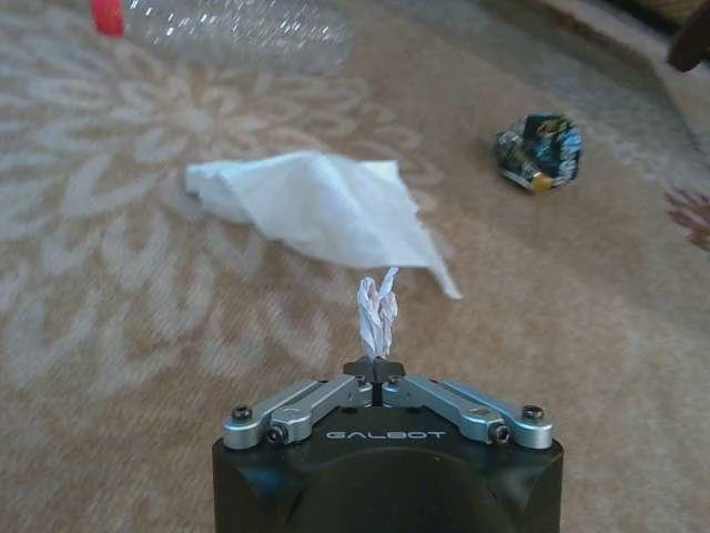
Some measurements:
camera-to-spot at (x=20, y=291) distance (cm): 22
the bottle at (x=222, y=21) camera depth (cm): 38
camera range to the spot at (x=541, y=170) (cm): 44
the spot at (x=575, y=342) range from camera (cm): 34
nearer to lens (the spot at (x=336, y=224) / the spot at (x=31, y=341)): spot at (x=31, y=341)
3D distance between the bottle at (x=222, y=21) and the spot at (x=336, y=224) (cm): 24
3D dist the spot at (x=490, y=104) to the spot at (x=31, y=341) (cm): 57
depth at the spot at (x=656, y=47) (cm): 133
